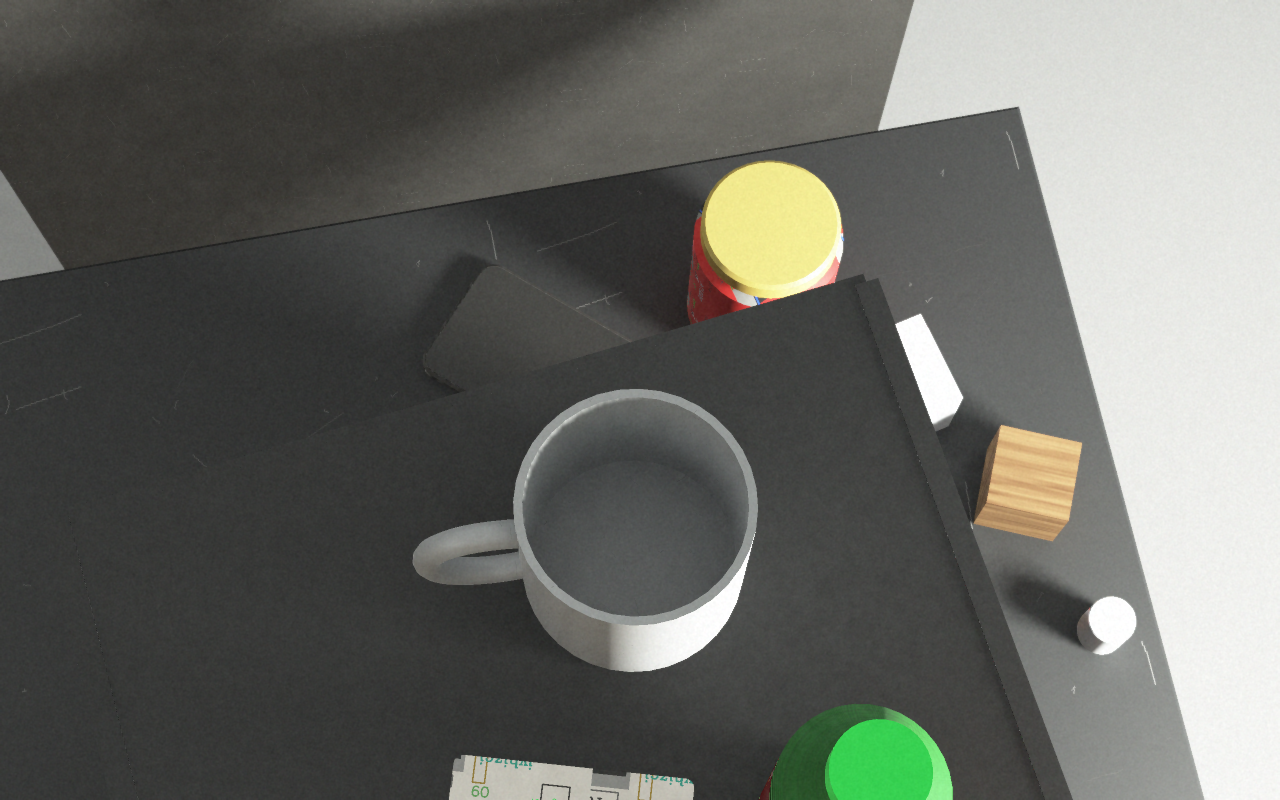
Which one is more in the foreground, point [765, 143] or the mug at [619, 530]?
The mug at [619, 530]
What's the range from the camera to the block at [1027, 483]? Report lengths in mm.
About 1114 mm
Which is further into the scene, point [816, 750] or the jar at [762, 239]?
The jar at [762, 239]
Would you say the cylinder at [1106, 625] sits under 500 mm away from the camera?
No
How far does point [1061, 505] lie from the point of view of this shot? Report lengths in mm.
About 1111 mm
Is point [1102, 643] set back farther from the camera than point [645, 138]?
No
